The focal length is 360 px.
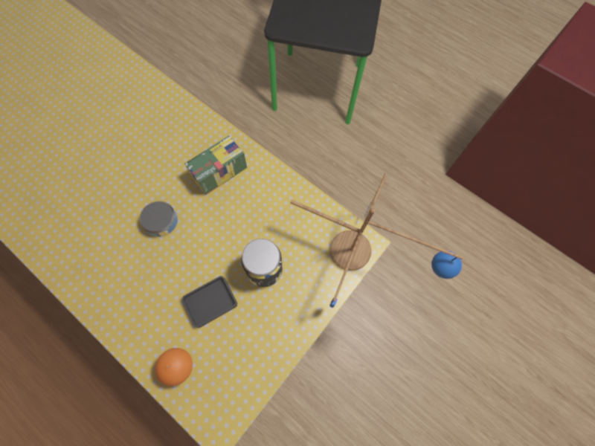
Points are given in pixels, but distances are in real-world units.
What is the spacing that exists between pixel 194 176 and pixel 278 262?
309 mm

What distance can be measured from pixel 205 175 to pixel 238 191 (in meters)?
0.103

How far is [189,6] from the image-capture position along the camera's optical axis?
82.44 inches

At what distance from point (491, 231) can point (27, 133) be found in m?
1.766

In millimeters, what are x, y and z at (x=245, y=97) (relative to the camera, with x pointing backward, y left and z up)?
(-1868, 273, 656)

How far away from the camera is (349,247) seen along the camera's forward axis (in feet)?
2.866

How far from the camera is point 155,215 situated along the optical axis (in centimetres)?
87.0

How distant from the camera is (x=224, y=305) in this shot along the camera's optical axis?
828 mm

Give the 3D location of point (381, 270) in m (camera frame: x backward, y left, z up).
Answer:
(-1.552, -0.365, -0.207)

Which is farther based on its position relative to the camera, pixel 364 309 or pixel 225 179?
pixel 364 309

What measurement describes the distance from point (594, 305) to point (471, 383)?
0.655m

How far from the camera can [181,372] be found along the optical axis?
2.369ft

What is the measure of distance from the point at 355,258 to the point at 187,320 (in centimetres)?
41.6

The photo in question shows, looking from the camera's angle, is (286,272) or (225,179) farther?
(225,179)

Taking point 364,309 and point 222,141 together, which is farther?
point 364,309

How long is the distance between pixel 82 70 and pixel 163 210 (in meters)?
0.558

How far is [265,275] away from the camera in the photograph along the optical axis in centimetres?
74.8

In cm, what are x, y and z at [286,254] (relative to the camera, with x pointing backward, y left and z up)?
(-87.8, 2.6, -7.7)

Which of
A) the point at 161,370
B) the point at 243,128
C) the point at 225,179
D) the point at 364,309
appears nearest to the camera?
the point at 161,370

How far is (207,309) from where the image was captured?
824mm

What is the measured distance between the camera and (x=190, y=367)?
74.3cm

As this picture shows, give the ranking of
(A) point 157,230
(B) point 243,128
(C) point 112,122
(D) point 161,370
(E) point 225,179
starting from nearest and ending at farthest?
(D) point 161,370, (A) point 157,230, (E) point 225,179, (C) point 112,122, (B) point 243,128

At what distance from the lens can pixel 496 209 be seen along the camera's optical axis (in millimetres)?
1667
